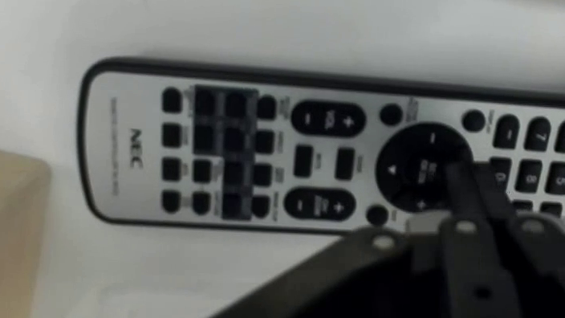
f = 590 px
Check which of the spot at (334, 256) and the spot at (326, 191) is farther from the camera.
The spot at (326, 191)
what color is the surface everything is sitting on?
the surface is white.
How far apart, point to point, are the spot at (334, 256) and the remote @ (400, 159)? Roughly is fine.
Around 7 centimetres
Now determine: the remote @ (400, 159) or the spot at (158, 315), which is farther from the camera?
The spot at (158, 315)
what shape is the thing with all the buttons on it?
it's a long rectangle with rounded corners.
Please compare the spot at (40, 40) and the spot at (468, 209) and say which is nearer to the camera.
The spot at (468, 209)
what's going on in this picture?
a silver and black nec remote control is lying on a white surface, with a dark gripper over its lower edge and a tan object at the left.
